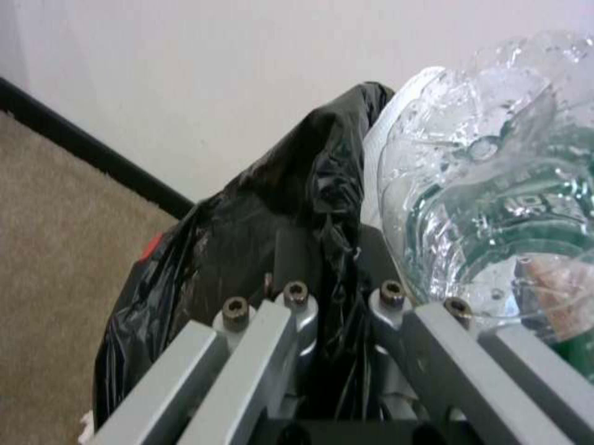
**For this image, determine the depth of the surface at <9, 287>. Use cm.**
~44.3 cm

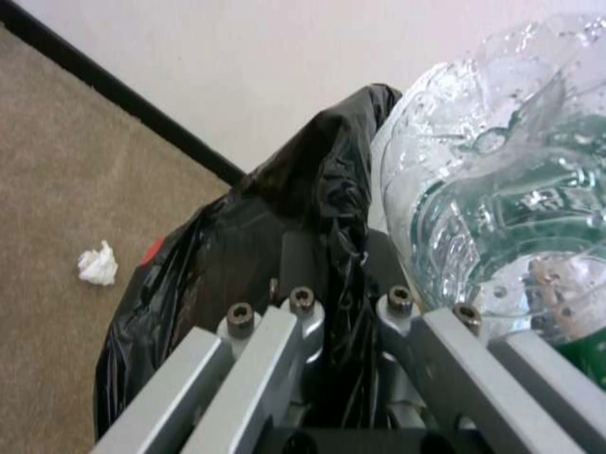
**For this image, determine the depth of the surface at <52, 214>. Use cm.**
~53.4 cm

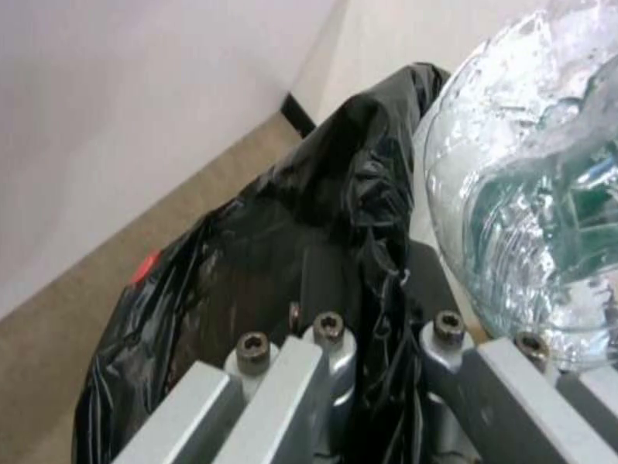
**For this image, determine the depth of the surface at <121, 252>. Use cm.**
~58.9 cm

